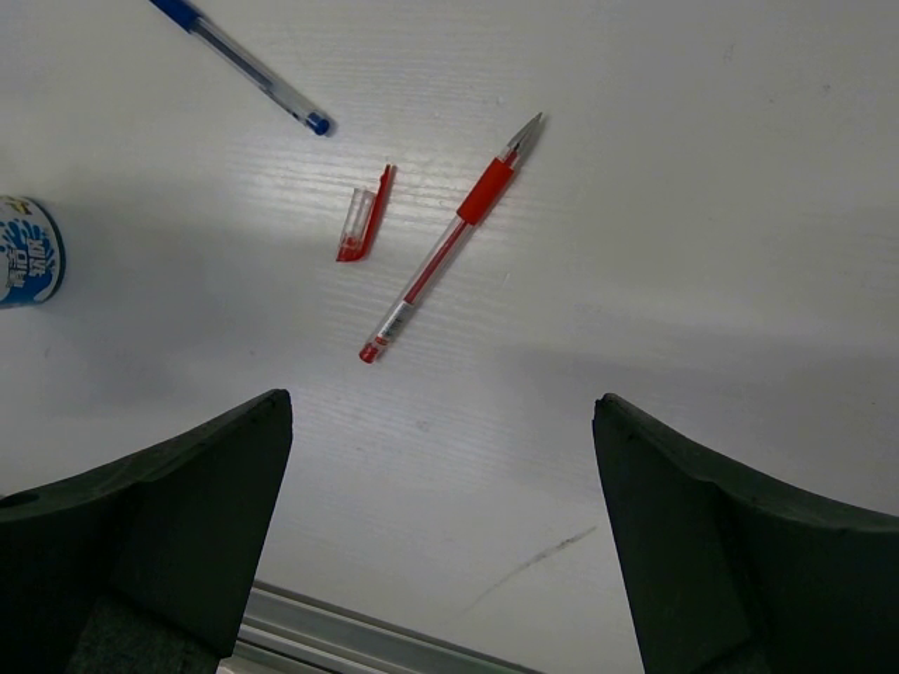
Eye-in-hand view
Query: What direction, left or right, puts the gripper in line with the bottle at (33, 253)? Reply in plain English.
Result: The side of the gripper that the bottle at (33, 253) is on is the left.
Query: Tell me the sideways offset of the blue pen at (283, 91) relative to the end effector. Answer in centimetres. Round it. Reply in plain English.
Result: I need to move sideways to line up with the blue pen at (283, 91), and the move is 8 cm to the left.
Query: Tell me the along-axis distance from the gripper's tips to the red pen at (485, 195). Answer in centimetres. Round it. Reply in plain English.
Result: The red pen at (485, 195) lies ahead of the gripper tips, along the gripper axis, by 12 cm.
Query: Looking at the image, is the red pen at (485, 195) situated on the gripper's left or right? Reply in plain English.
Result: The lateral correction needed for the red pen at (485, 195) is to the right.
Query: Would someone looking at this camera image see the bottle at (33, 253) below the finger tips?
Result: No.
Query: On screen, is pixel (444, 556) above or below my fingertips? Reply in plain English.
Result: Pixel (444, 556) appears below the fingertips in the photo.
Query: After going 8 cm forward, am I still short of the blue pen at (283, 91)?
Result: Yes.
